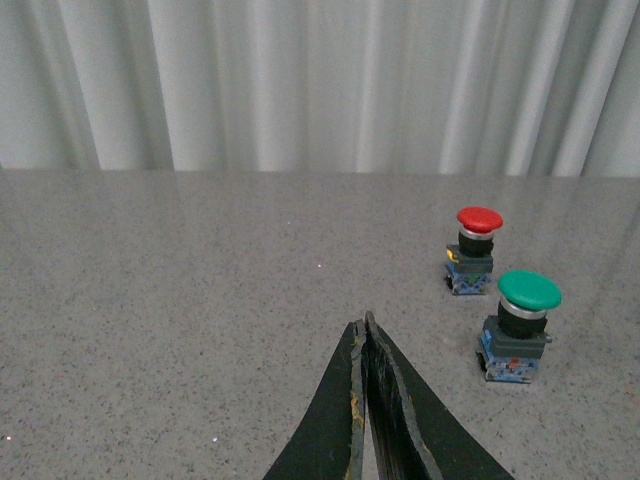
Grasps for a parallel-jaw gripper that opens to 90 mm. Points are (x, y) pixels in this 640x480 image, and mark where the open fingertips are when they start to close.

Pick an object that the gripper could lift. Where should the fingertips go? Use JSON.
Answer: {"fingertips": [[472, 307], [567, 339]]}

